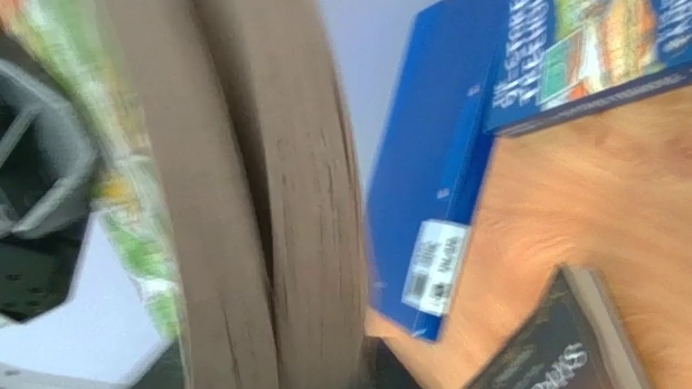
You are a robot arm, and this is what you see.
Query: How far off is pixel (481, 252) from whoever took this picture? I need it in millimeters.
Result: about 539mm
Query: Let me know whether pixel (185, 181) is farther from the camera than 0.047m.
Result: yes
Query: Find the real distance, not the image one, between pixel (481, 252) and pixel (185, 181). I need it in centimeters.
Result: about 46cm
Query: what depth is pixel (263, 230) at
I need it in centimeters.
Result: about 10cm
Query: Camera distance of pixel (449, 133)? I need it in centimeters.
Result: about 62cm
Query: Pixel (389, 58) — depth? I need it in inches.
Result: about 33in
